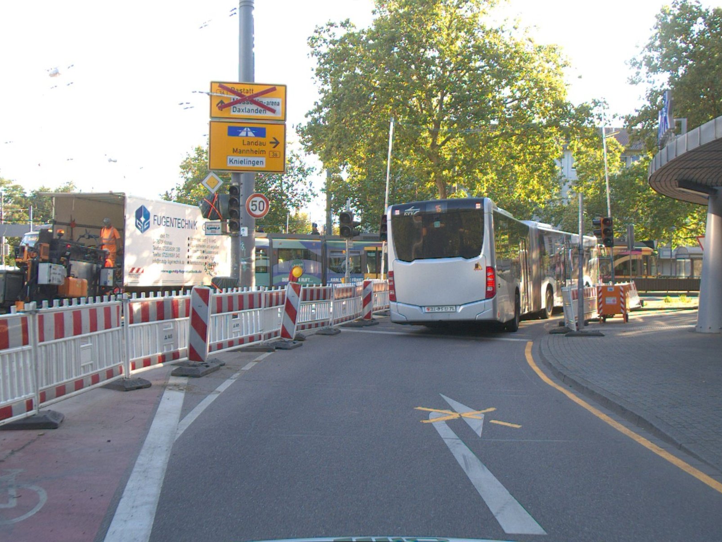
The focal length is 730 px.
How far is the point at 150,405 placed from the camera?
773cm

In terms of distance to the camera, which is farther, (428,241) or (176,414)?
(428,241)

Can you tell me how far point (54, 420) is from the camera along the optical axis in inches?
262

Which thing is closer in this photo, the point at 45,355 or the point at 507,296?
the point at 45,355

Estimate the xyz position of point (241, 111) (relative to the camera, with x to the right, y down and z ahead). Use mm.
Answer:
(-2966, -3743, 17951)

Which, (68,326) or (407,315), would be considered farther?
(407,315)

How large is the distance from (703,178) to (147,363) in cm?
1146

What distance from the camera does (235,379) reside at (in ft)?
32.2

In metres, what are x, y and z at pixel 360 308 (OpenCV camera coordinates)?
(-0.02, 0.99, 20.24)

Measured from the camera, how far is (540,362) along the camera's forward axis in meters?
12.8

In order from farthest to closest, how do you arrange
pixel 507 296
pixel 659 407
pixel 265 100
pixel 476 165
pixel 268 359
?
pixel 476 165, pixel 265 100, pixel 507 296, pixel 268 359, pixel 659 407

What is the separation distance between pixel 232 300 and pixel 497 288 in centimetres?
658

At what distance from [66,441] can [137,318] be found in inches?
126

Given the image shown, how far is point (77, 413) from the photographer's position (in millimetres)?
7294

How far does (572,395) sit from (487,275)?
6.60 metres

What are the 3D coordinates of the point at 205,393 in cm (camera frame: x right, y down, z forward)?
(-186, 139, 866)

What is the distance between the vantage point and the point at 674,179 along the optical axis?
49.1 ft

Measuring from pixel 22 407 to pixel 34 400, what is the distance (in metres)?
0.11

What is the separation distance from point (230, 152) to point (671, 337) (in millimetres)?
10909

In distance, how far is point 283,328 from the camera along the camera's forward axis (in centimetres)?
1389

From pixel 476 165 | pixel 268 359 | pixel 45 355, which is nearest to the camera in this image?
pixel 45 355

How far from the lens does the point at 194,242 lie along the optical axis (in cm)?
2406

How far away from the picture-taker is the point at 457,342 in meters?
16.0
